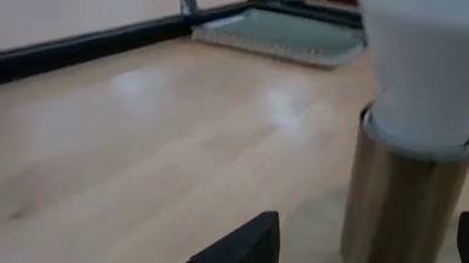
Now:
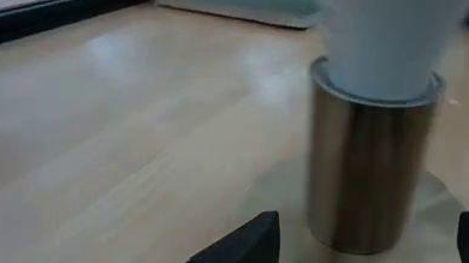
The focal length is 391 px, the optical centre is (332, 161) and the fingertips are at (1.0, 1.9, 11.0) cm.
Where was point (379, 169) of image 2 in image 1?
[416, 210]
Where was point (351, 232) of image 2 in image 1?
out of view
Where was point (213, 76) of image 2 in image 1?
[246, 110]
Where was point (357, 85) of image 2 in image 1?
[403, 134]
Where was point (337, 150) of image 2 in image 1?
[377, 194]
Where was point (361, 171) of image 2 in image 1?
[399, 211]
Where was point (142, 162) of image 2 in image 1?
[177, 194]
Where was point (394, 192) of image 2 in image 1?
[427, 231]
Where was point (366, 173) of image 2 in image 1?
[404, 213]
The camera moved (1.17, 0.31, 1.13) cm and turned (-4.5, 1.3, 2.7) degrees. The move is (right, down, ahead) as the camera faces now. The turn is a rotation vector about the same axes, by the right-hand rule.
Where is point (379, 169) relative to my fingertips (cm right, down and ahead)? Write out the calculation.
In image 1: (416, 210)
Lens distortion: small
With the camera's turn undone = (416, 210) rotated by (4.5, -1.3, -2.7) degrees = (408, 175)
Shift in x = 408 - 379 = 29 px
Pixels from centre = 408 - 332 = 76 px
Depth = (focal length * move right - pixels from centre * move ahead) / shift = (391 * 1.17 - 76 * 1.13) / 29 = (457.47 - 85.88) / 29 = 371.59 / 29 = 12.8 cm
Right of the camera = (x - centre x) * depth / focal length = (379 - 332) * 12.8 / 391 = 1.5 cm
Down from the camera = (y - centre y) * depth / focal length = (169 - 161) * 12.8 / 391 = 0.3 cm
From the fingertips = (right, down, depth) - fingertips = (1.5, 0.3, 12.8) - (1.0, 1.9, 11.0) = (0.5, -1.6, 1.8) cm
Is that point where the fingertips would close? no
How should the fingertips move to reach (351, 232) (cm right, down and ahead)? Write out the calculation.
In image 1: out of view, so can't triangulate
Depth by eye ~ 14.4 cm
Right of the camera = (x - centre x) * depth / focal length = (351 - 332) * 14.4 / 391 = 0.7 cm
Down from the camera = (y - centre y) * depth / focal length = (232 - 161) * 14.4 / 391 = 2.6 cm
From the fingertips = (right, down, depth) - fingertips = (0.7, 2.6, 14.4) - (1.0, 1.9, 11.0) = (-0.3, 0.7, 3.4) cm
Is that point where the fingertips would close? no
